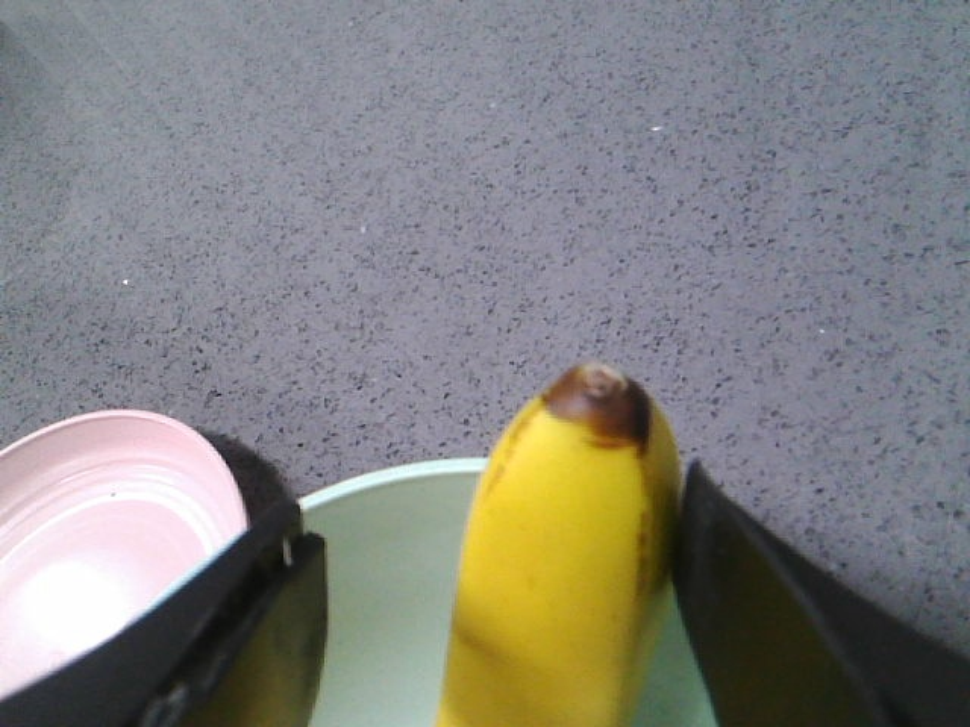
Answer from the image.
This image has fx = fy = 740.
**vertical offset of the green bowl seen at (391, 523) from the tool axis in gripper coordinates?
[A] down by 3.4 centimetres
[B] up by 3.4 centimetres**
A

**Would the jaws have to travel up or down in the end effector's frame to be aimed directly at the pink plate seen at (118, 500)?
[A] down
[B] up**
A

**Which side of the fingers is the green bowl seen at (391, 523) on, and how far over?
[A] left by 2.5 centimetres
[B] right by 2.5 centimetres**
A

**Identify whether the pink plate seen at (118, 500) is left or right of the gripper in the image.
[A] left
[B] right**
A

